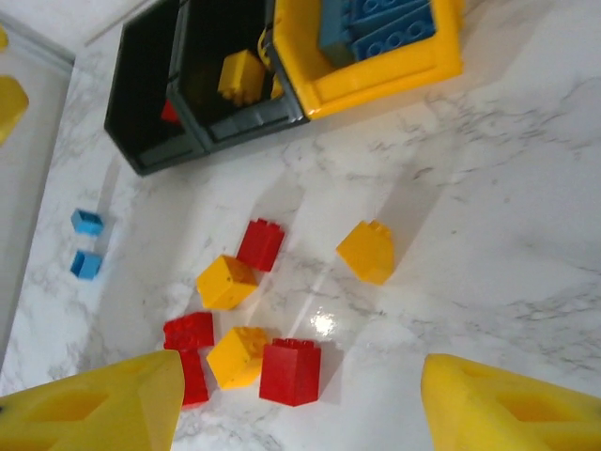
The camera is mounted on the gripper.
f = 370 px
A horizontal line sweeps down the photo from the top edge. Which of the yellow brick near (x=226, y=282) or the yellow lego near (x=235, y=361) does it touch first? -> the yellow brick
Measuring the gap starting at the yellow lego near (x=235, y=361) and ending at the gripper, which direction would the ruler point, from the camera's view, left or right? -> right
